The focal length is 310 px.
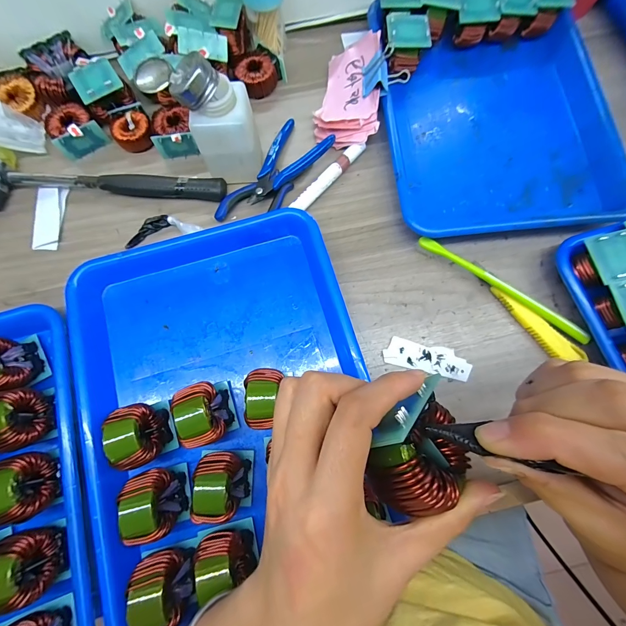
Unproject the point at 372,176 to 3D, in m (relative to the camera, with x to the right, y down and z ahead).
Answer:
(0.069, -0.157, 0.352)

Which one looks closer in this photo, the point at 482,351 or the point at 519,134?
the point at 482,351

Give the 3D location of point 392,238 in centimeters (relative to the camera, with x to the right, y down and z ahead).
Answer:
(8.8, -8.2, 33.4)

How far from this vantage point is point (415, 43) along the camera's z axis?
0.342m

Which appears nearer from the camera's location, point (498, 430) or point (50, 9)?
point (498, 430)

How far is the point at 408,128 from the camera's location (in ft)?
1.190

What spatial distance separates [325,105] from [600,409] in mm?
403

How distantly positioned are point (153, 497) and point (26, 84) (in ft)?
1.544

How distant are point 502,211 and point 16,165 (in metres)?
0.555

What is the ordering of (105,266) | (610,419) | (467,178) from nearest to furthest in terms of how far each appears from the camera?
(610,419)
(105,266)
(467,178)

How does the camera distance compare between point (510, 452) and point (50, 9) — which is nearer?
point (510, 452)

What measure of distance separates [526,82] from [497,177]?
152 mm

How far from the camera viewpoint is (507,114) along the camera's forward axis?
14.51 inches

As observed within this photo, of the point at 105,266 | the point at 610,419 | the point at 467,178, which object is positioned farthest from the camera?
the point at 467,178

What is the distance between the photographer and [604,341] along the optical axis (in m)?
0.274

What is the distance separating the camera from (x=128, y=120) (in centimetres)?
35.6

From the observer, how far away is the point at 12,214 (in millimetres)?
350

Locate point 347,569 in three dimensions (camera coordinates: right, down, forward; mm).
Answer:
(12, 93, 110)

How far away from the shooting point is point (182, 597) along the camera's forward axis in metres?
0.237

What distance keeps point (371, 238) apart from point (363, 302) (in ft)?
0.243

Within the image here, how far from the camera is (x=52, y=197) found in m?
0.350

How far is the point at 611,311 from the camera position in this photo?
0.273 metres

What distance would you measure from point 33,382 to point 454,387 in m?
0.397
